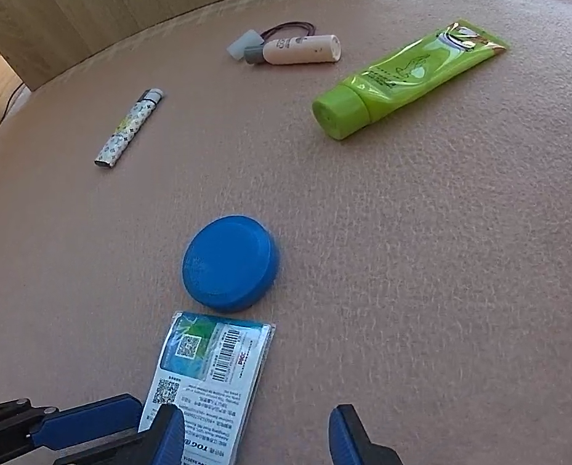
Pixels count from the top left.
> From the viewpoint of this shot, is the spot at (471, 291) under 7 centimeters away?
no
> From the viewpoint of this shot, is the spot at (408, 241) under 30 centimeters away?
yes
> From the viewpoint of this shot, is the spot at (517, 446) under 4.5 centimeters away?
no
